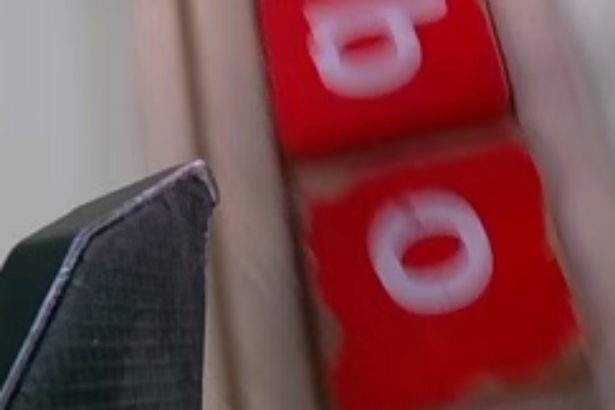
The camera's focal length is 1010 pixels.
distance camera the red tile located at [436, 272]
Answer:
118 mm.
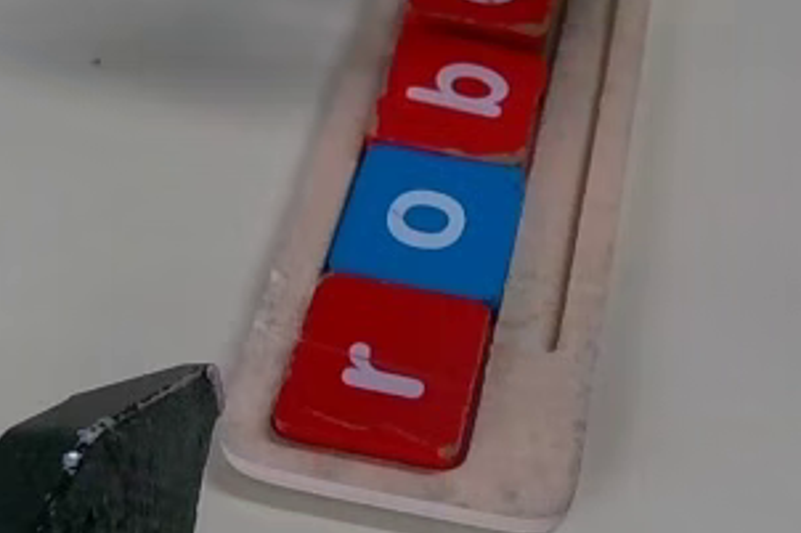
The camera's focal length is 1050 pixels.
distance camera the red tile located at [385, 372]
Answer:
172 mm.
